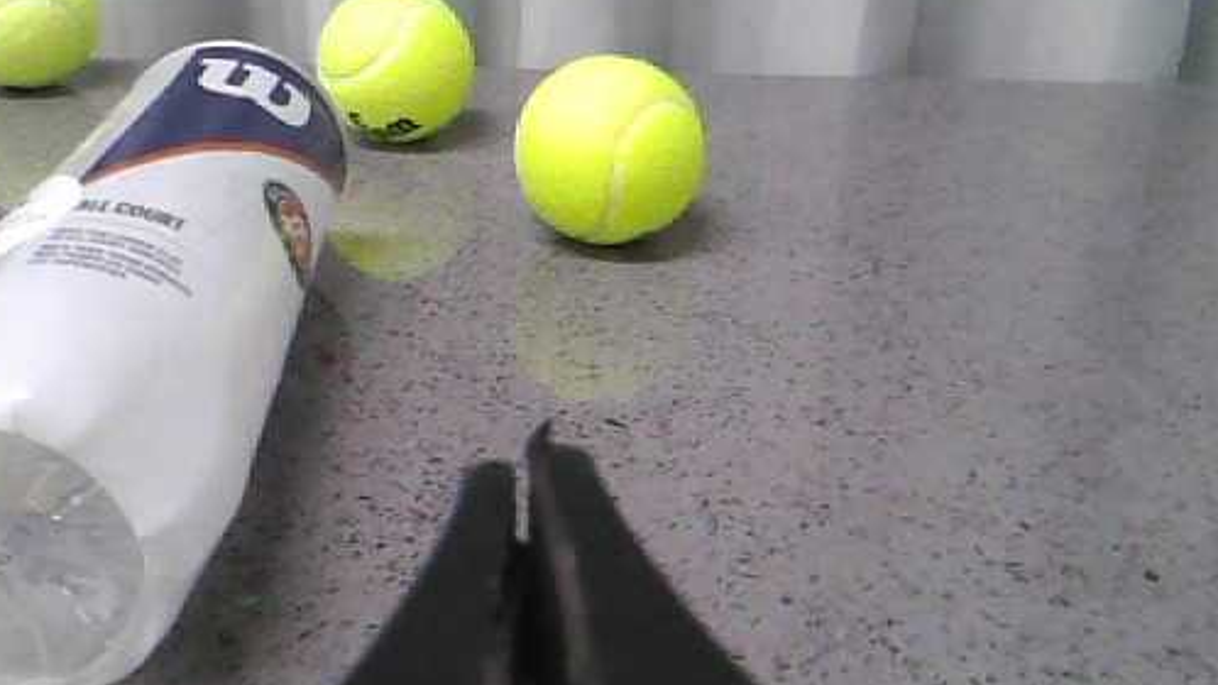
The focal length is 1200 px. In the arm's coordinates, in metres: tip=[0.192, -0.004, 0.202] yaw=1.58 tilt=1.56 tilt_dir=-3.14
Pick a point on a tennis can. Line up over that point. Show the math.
Tennis can: at (103, 353)
Where the gripper would land: below the picture
Error right in the picture ≈ -0.075 m
Error up in the picture ≈ 0.094 m
Picture right, in the arm's axes = (cos(yaw), sin(yaw)) = (cos(1.58), sin(1.58)) = (-0.009, 1.000)
Picture up, in the arm's axes = (-sin(yaw), cos(yaw)) = (-1.000, -0.009)
Move = error right × picture right + error up × picture up = -0.075 × (-0.009, 1.000) + 0.094 × (-1.000, -0.009) = (-0.093, -0.076) m
Goal = tip + move = (0.192, -0.004) + (-0.093, -0.076) = (0.099, -0.080) m
Length of the move = √((-0.093)² + (-0.076)²) = 0.120 m
Already lined up (within 0.02 m)? 0.120 ≥ 0.02, so no
